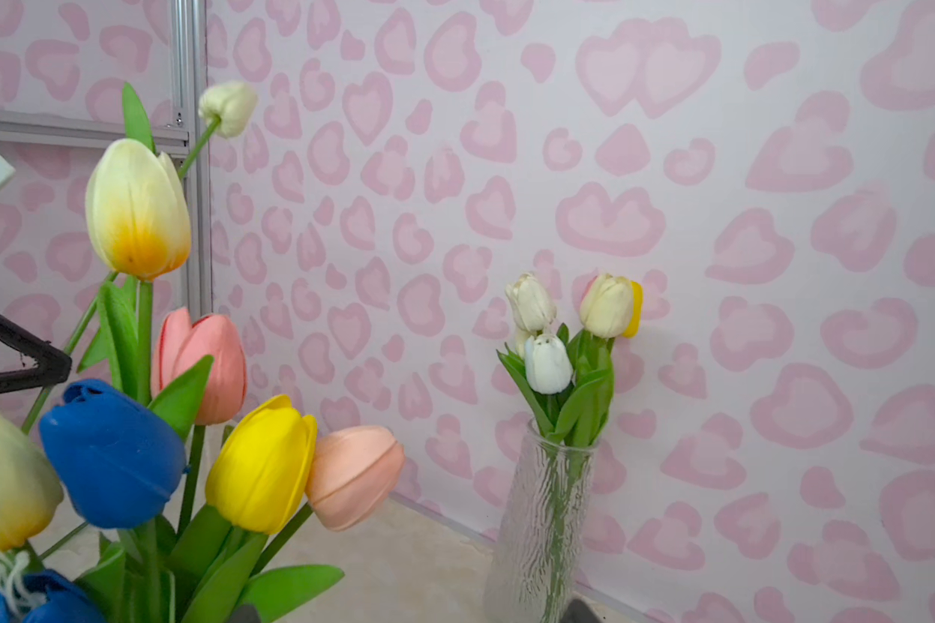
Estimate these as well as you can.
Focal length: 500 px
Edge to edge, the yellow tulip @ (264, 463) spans 0.033 metres.
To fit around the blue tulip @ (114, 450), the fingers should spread 0.039 metres.
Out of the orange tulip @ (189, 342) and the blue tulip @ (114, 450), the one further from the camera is the orange tulip.
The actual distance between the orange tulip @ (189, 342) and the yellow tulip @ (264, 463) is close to 0.058 metres.
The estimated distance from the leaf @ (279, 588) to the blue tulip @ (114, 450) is 0.088 metres.
